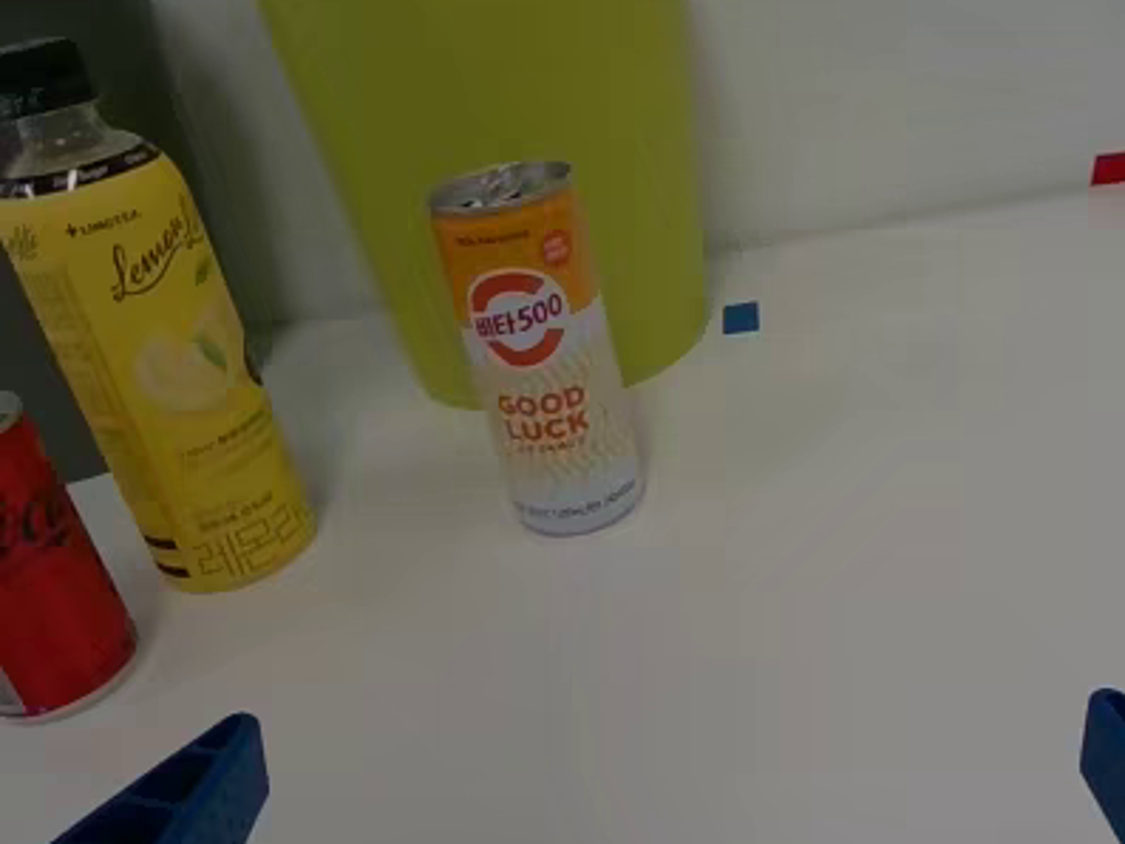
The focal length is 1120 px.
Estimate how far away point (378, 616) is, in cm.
40.6
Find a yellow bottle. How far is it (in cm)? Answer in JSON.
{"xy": [148, 361], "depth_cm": 39.1}
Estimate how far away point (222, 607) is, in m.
0.427
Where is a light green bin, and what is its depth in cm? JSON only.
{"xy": [511, 117], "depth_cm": 46.1}
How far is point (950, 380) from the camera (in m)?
0.486
